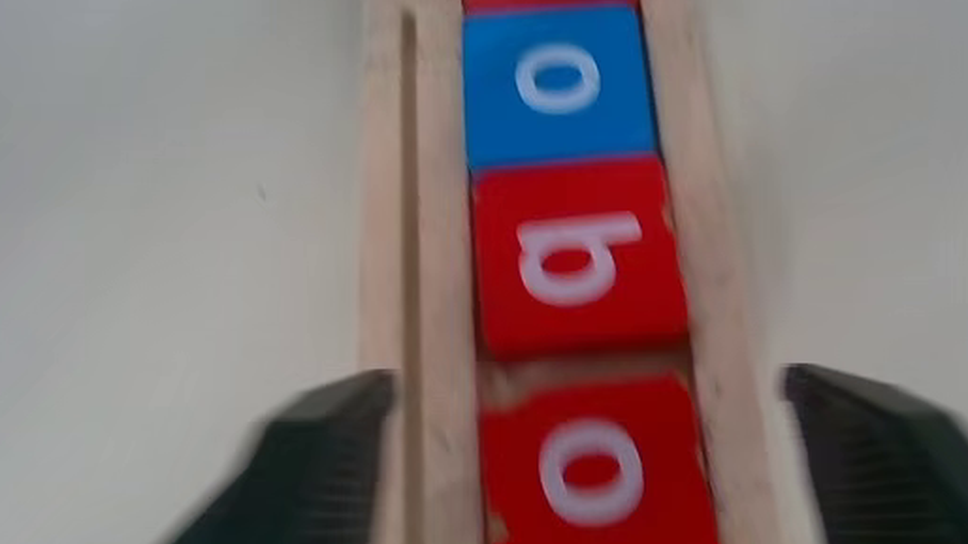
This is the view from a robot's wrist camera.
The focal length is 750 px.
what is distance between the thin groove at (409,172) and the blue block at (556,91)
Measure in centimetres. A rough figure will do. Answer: About 3 centimetres, straight-line.
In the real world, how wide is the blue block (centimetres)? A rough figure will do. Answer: Around 3 centimetres, I'd say.
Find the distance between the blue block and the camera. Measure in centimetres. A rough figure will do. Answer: 12 centimetres from the camera.
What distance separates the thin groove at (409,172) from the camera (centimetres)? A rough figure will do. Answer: Maybe 12 centimetres.
